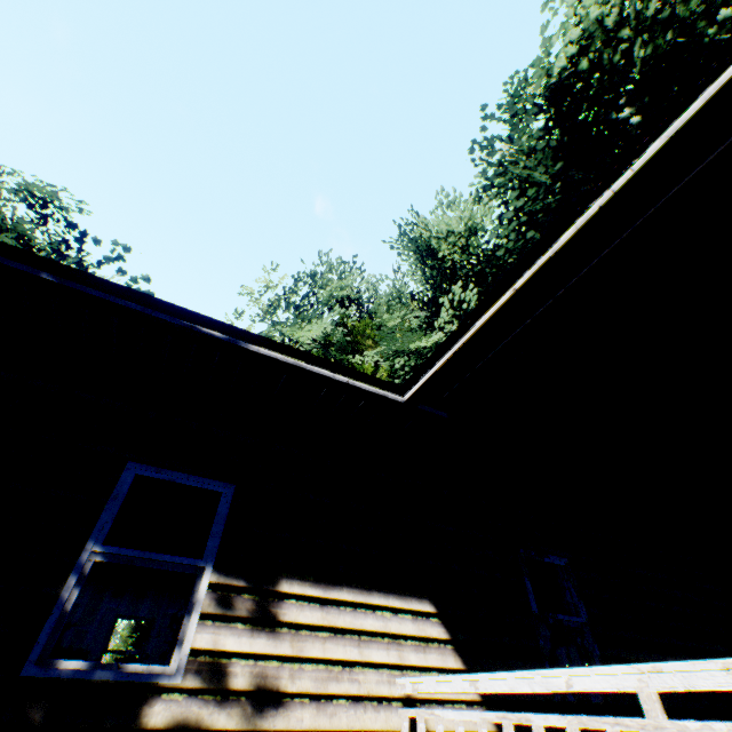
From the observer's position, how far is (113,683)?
2.66 meters

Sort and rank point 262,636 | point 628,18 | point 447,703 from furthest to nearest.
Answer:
point 628,18 → point 447,703 → point 262,636

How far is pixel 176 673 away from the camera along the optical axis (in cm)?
283

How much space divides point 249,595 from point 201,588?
0.43 meters

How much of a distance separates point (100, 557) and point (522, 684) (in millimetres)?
3363

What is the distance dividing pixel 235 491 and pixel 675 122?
179 inches

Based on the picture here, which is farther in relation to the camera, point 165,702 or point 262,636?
point 262,636

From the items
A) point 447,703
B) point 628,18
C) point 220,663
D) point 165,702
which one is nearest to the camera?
point 165,702

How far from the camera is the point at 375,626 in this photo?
3.71 meters

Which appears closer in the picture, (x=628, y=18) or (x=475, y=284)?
(x=628, y=18)

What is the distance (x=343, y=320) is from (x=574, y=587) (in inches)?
568

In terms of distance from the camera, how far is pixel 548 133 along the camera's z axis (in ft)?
38.9

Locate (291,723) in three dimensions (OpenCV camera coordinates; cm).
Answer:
(-61, 290, 297)

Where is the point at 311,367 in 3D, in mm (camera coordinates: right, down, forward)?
(-555, 18, 3742)

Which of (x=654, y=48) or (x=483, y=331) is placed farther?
(x=654, y=48)

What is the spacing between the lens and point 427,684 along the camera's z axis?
3148mm

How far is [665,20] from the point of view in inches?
270

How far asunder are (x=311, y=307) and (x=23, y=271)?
20.0m

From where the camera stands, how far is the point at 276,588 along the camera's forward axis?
11.5 ft

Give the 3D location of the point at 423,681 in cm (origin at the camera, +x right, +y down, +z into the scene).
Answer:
(50, 274, 318)

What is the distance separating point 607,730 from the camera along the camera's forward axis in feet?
6.38

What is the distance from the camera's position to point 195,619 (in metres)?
3.07

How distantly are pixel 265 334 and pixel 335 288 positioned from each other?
5.49 metres
